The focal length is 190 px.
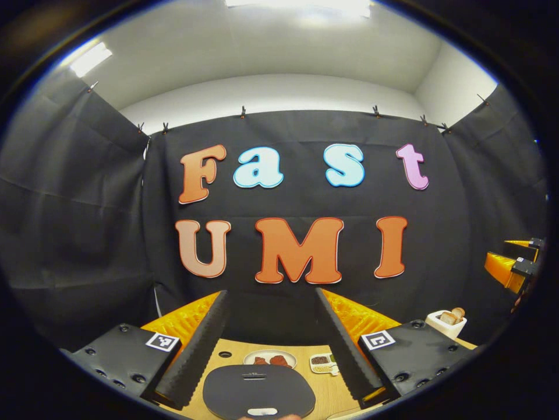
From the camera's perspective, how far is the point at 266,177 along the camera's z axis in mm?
804

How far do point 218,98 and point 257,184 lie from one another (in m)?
1.395

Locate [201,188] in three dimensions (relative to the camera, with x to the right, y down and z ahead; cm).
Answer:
(-38.2, -12.1, 85.6)

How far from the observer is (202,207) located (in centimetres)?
83.6

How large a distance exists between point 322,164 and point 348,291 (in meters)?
0.610

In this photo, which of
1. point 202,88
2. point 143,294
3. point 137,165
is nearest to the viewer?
point 143,294

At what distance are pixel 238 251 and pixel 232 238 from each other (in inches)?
2.66

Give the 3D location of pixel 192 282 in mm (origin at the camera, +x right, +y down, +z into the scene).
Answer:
(-421, 404, 775)

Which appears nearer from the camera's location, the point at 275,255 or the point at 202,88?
the point at 275,255

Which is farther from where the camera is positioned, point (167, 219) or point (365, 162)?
point (167, 219)

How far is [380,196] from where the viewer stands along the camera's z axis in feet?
2.256

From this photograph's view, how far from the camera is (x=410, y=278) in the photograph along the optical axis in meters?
0.581

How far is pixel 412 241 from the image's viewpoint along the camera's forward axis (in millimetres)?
622

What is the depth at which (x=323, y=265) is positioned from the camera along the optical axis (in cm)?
67.7

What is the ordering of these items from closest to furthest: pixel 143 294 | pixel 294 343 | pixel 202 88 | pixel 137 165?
pixel 294 343, pixel 143 294, pixel 137 165, pixel 202 88

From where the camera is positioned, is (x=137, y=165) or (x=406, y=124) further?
(x=137, y=165)

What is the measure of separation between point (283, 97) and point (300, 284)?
1.771 m

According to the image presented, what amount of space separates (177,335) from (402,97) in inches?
101.45

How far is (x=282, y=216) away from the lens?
74.8 centimetres

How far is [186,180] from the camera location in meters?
0.885

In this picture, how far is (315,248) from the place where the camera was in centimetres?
69.4

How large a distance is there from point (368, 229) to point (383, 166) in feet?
1.065

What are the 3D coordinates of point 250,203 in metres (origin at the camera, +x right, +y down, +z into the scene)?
(-0.126, -0.030, 0.790)
